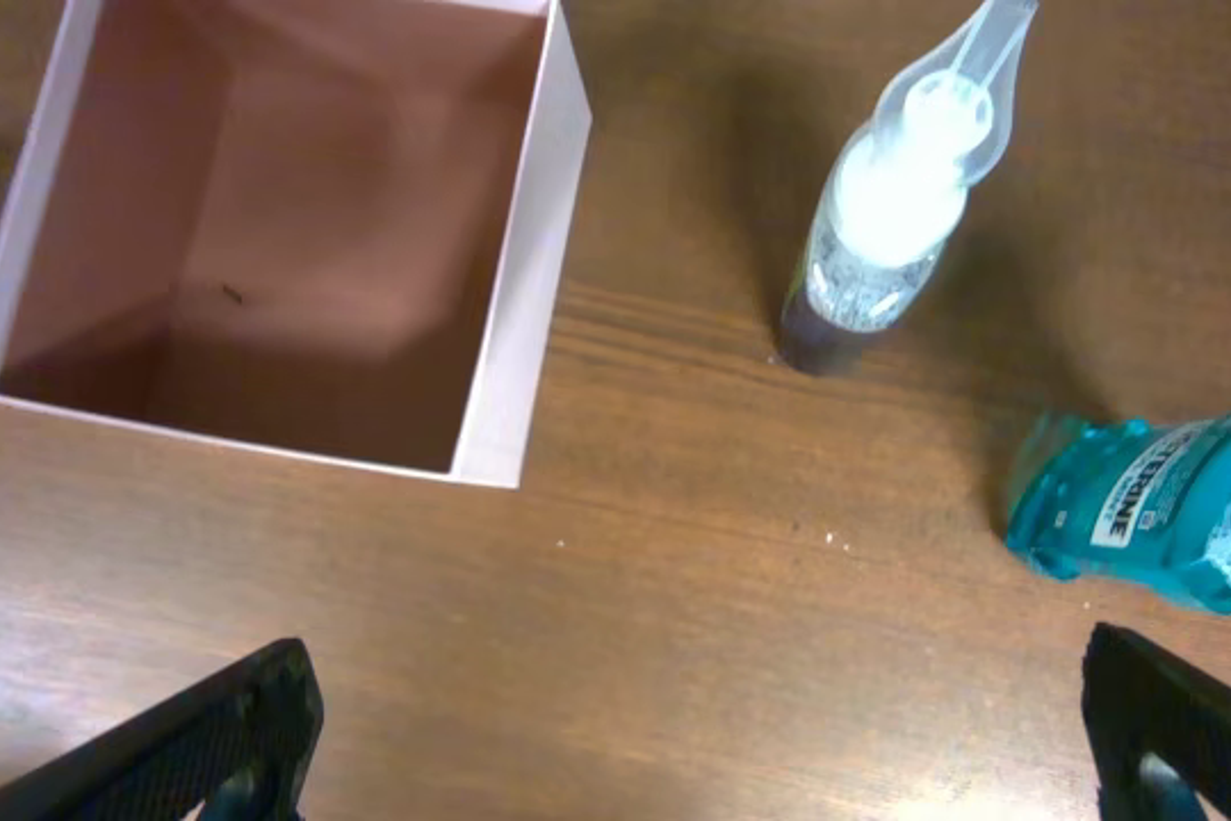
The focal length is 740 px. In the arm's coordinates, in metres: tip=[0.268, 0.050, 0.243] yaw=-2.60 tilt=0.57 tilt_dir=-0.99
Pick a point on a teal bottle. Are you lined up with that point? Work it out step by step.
Teal bottle: at (1197, 509)
Going straight down, the gripper lands at: (690, 562)
Gap right in the image ≈ 0.152 m
Gap up in the image ≈ 0.024 m
Image right, in the arm's axes = (cos(yaw), sin(yaw)) = (cos(-2.60), sin(-2.60)) = (-0.857, -0.516)
Image up, in the arm's axes = (-sin(yaw), cos(yaw)) = (0.516, -0.857)
Move = gap right · image right + gap up · image up = 0.152 · (-0.857, -0.516) + 0.024 · (0.516, -0.857) = (-0.118, -0.099) m
Target = tip + move = (0.268, 0.050) + (-0.118, -0.099) = (0.150, -0.049) m
Length of the move = √((-0.118)² + (-0.099)²) = 0.154 m
Lined up (within 0.02 m)? 0.154 ≥ 0.02, so no
